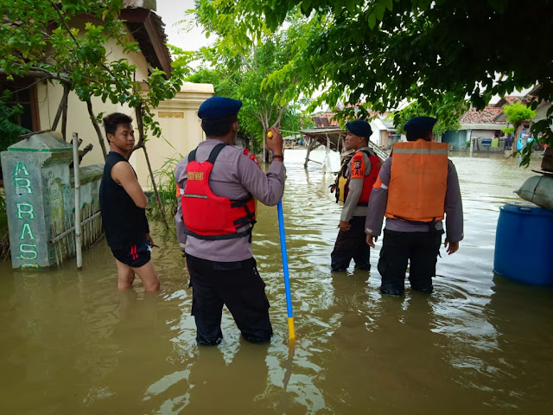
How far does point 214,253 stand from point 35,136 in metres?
3.36

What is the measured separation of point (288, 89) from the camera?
241 inches

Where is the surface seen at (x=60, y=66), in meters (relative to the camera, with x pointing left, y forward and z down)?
(2.68, 5.16, -1.75)

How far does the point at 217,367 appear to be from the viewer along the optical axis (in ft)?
9.53

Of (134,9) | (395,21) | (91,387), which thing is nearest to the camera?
(91,387)

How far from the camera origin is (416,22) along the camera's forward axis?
212 inches

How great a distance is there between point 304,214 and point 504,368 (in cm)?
627

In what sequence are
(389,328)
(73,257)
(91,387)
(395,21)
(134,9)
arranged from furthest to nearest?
(134,9)
(73,257)
(395,21)
(389,328)
(91,387)

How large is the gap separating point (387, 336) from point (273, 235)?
377cm

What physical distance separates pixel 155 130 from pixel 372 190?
11.3 ft

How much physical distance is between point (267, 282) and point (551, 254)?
3.06 meters

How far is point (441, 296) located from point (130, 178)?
326 cm

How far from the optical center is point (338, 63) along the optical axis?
4867mm

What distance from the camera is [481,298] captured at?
424cm

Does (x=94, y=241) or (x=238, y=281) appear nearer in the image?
(x=238, y=281)

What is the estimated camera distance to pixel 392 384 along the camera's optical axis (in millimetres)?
2693

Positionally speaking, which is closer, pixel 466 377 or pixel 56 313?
pixel 466 377

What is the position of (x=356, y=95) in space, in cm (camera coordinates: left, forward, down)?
(-103, 540, -145)

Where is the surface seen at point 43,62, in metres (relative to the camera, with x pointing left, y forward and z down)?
(3.06, 5.50, -1.90)

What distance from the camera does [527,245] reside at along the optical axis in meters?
4.51

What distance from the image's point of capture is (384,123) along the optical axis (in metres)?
51.5

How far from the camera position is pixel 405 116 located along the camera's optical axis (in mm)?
7070

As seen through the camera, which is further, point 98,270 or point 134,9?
point 134,9
